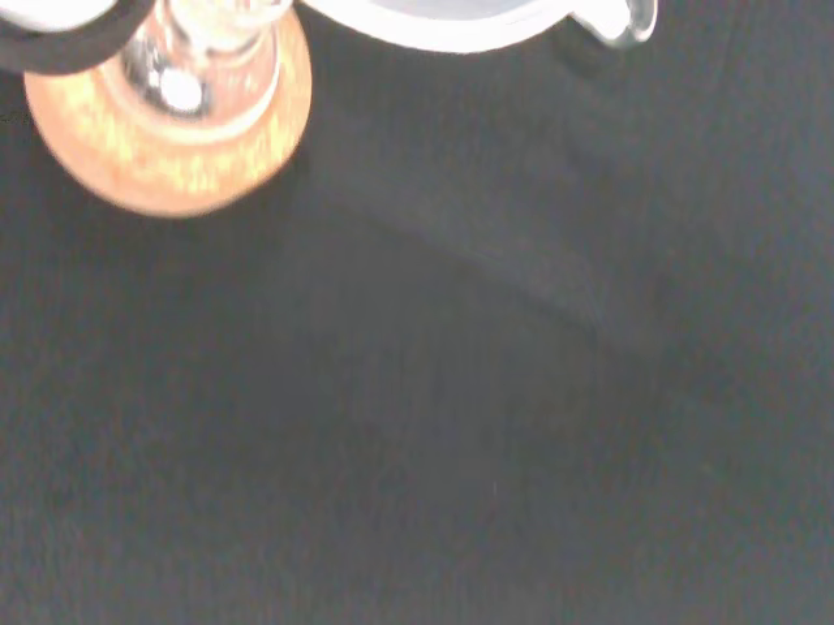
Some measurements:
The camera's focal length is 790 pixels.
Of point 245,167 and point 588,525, point 245,167 is higher.
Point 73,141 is 2.3cm above the table.
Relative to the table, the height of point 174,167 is 3.0cm.
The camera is 25.5cm above the table.
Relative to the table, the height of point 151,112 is 3.1cm.
